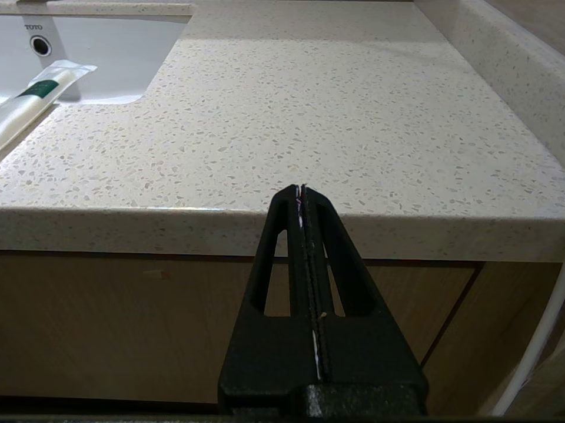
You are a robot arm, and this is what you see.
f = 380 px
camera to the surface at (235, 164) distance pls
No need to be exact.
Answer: 24 cm
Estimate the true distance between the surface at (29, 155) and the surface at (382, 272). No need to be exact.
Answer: 24 cm
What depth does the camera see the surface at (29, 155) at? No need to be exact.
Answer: 25 cm
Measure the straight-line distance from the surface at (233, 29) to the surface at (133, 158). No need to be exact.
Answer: 27 cm
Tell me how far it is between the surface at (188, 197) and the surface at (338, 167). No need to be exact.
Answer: 9 cm
